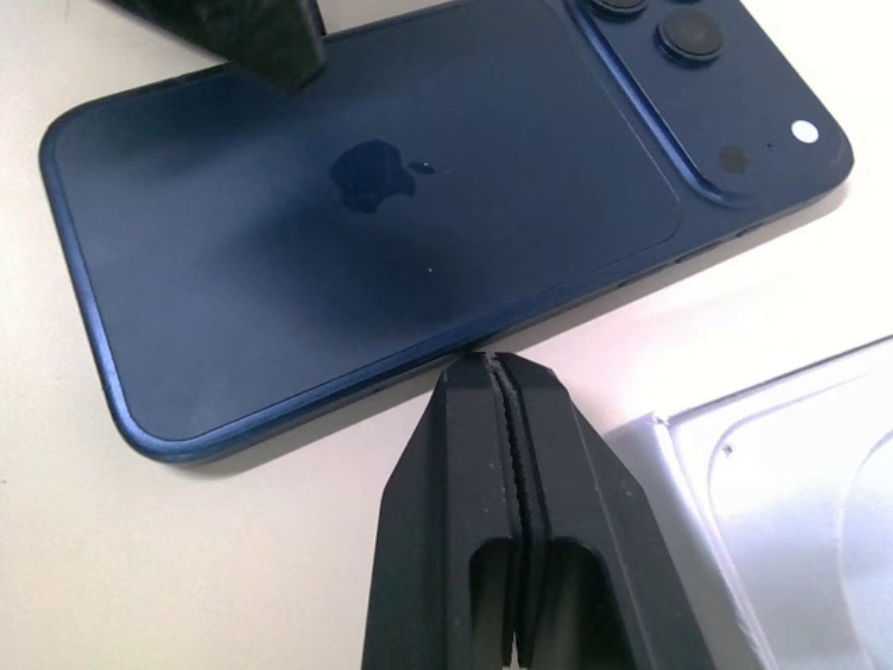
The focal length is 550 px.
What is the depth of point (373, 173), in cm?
10.8
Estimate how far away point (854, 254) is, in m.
0.119
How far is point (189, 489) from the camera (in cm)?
9.3
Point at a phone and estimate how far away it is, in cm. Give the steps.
Location: (491, 161)
Endpoints: (80, 303), (797, 76)
Apparent size = √((797 - 80)² + (303 - 76)²) = 752 px
True size ≈ 15.7 cm
Depth = focal length × true size / apparent size = 550 × 15.7 / 752 = 11.5 cm
